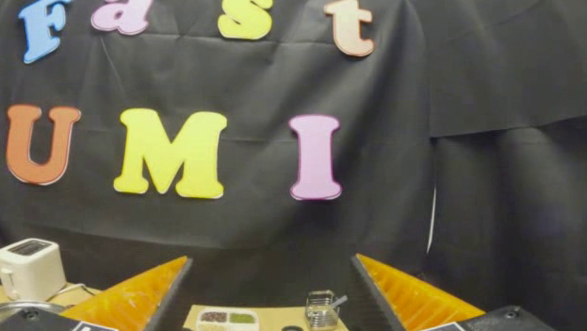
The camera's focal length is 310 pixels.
(1) Which is closest to the camera between the surface at [363, 246] and the surface at [465, 266]?
[A] the surface at [465, 266]
[B] the surface at [363, 246]
Solution: [A] the surface at [465, 266]
(2) Length of the straight line joining the surface at [357, 249] and the surface at [363, 246]?
Solution: 0.022 metres
(3) How far does the surface at [88, 60] sit from the surface at [43, 111]?
[A] 0.266 metres
[B] 0.174 metres
Solution: [A] 0.266 metres
